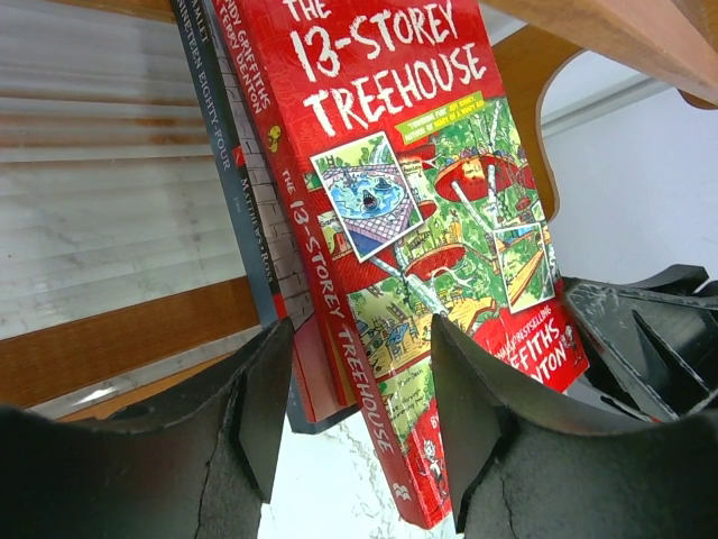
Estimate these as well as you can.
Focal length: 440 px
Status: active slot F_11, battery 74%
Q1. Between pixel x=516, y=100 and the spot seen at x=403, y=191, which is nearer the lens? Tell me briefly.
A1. The spot seen at x=403, y=191, I think.

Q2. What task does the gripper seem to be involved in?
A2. Handling books at a wooden rack

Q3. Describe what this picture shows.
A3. Dark gripper fingers reach toward a red illustrated book leaning beside other books in a wooden rack, with another dark gripper-like part at the right.

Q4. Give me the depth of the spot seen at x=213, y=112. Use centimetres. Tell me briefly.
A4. About 15.8 cm.

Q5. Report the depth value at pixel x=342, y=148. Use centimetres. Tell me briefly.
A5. Estimated at 15.0 cm.

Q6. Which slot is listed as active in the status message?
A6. F_11

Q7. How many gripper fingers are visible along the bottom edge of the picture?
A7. There are two gripper fingers along the bottom edge.

